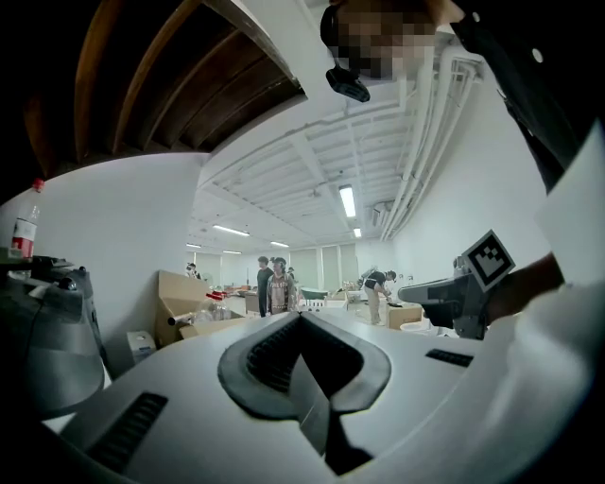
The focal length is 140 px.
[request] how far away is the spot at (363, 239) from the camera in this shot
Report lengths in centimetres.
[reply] 441.1
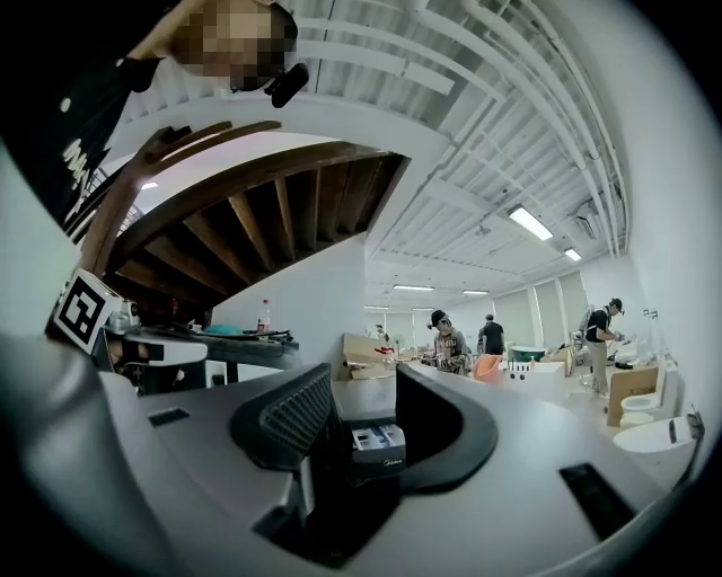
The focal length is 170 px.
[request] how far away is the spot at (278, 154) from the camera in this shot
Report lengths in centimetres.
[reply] 77.3
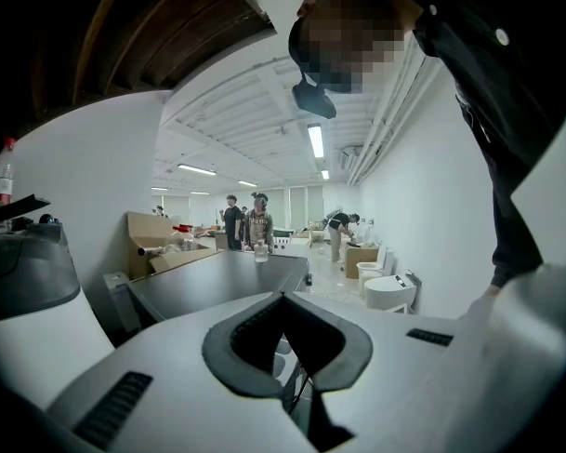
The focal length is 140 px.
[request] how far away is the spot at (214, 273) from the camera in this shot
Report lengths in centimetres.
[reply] 51.8
